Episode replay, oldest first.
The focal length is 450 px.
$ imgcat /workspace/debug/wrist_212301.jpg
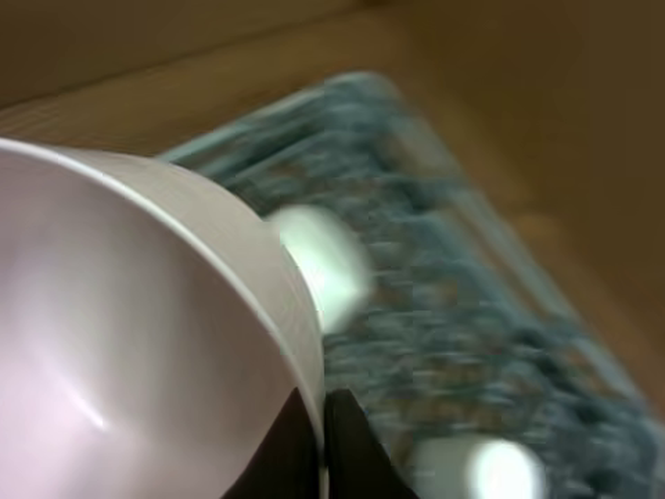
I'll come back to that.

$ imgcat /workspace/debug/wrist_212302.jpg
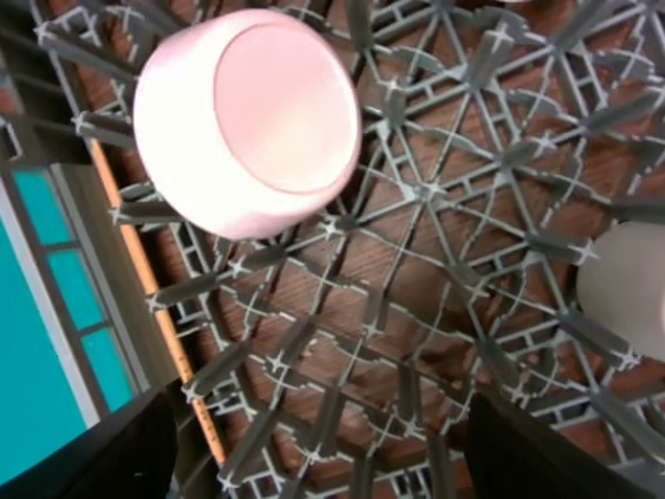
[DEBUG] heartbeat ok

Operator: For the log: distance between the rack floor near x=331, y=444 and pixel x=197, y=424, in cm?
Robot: 12.1
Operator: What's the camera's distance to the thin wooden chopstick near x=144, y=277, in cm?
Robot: 31.0
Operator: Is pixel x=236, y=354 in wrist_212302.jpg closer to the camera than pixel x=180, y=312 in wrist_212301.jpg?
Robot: No.
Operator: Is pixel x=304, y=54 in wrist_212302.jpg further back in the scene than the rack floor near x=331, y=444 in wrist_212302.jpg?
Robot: No.
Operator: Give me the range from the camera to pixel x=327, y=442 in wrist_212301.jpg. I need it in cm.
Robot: 7.2
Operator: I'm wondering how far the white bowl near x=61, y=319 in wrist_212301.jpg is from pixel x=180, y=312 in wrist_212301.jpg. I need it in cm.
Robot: 3.6
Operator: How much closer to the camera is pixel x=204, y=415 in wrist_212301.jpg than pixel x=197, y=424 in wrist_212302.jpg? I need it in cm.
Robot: 19.2
